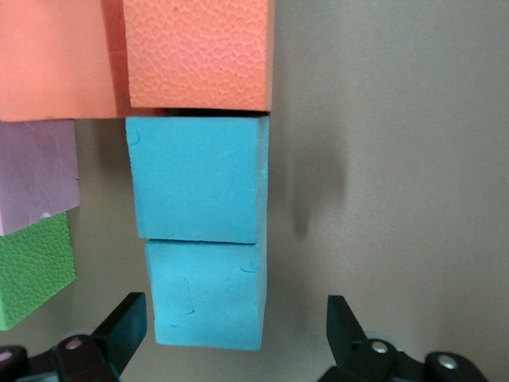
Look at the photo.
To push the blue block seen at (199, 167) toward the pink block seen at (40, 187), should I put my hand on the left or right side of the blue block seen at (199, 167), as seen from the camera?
Right.

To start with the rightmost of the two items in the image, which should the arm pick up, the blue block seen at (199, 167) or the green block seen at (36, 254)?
The blue block.

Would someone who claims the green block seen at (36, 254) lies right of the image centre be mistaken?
Yes.

